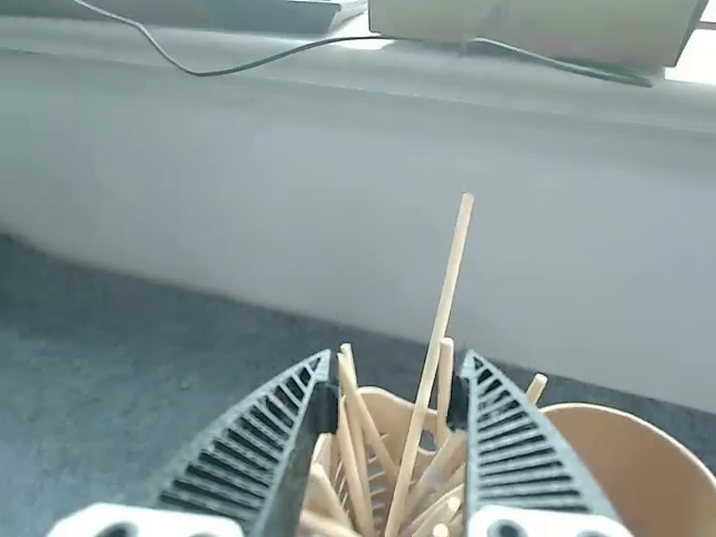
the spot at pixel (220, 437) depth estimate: 9.3 cm.
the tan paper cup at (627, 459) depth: 19.4 cm.
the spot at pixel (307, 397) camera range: 11.1 cm.
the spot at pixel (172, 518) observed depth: 7.2 cm.
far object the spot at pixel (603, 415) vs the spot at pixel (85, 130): The spot at pixel (85, 130).
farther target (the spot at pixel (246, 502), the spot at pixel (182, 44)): The spot at pixel (182, 44).
